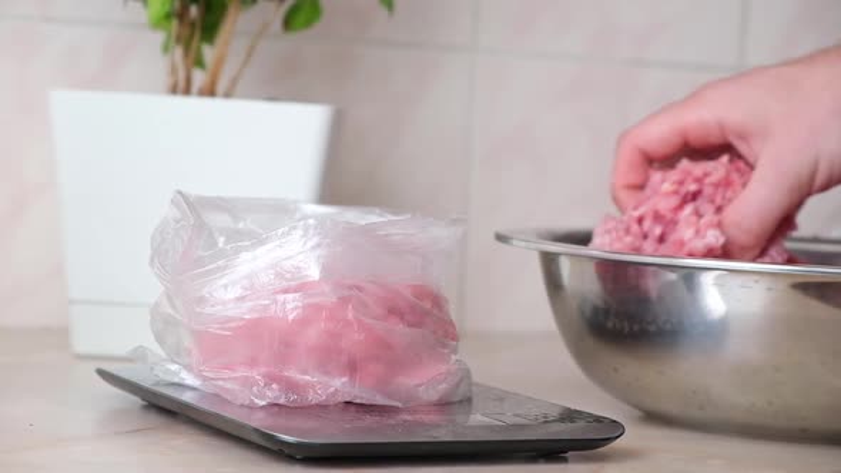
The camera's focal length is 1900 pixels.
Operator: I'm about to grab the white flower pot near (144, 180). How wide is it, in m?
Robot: about 0.177 metres
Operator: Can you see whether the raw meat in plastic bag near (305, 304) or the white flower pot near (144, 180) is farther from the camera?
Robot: the white flower pot
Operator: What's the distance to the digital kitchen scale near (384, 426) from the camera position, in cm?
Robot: about 81.7 centimetres
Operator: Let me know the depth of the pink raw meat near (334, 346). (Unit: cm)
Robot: about 84.9 centimetres
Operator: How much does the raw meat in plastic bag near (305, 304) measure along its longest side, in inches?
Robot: about 5.3 inches
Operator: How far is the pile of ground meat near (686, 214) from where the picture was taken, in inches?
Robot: about 37.4 inches
